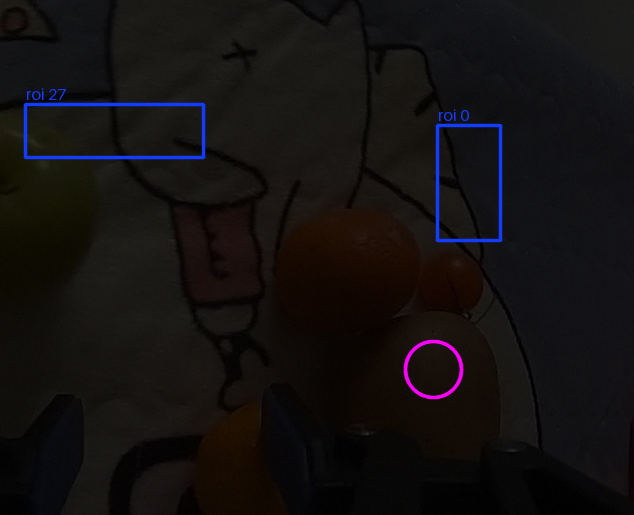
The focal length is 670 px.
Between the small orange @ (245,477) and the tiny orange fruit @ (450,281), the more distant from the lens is the tiny orange fruit.
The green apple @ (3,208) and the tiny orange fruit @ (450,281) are 5.5in apart.
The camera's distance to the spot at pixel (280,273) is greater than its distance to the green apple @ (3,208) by 2.4in.
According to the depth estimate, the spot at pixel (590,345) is 10.7in from the camera.
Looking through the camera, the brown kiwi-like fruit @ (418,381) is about 6.8in away.
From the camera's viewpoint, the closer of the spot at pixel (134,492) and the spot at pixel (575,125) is the spot at pixel (134,492).
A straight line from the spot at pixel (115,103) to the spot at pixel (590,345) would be 8.4in long.
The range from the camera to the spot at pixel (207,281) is 7.4in.
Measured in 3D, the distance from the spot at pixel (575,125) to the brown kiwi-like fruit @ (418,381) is 6.4in.
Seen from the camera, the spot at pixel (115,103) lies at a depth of 7.0in.
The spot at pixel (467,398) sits 6.9in from the camera.
